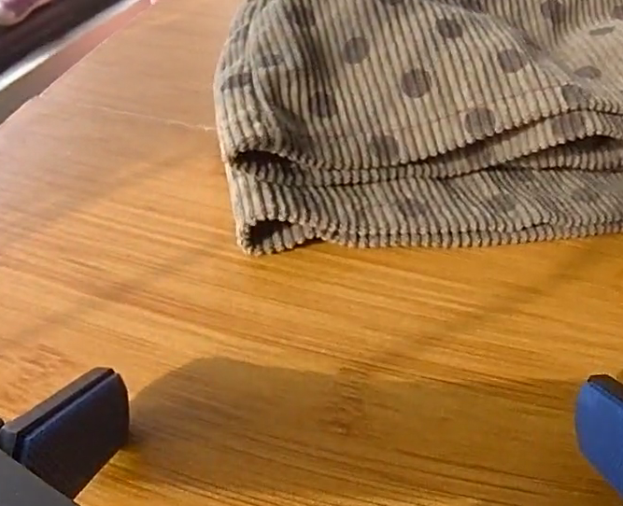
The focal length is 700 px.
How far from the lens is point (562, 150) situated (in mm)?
226

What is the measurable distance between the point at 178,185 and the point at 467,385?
0.117m

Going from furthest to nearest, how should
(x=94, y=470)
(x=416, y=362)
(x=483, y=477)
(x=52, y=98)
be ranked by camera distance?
(x=52, y=98), (x=416, y=362), (x=483, y=477), (x=94, y=470)

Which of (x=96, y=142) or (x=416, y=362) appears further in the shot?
(x=96, y=142)

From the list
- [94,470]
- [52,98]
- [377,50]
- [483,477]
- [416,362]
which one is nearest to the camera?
[94,470]

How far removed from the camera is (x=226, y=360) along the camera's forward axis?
0.178 m

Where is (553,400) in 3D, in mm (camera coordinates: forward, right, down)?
(170, 62, 39)

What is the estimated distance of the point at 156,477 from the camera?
151mm

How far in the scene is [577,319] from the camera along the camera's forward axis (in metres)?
0.191

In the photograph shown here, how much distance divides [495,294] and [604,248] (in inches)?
1.87

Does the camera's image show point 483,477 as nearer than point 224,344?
Yes

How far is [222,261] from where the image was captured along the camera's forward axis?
0.206 metres

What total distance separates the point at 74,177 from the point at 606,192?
18.4cm

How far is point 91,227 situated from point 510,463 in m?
0.142

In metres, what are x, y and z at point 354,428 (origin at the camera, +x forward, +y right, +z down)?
(0.164, 0.010, 0.042)

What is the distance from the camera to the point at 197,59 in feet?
0.972

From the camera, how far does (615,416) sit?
0.120 meters

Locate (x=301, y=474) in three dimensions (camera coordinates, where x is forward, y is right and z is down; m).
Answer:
(0.154, -0.003, 0.050)

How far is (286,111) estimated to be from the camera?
216mm

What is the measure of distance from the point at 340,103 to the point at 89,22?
94.1cm

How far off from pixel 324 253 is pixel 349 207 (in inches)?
0.63

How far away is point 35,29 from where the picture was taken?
95.1 cm

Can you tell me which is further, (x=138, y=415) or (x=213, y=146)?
(x=213, y=146)
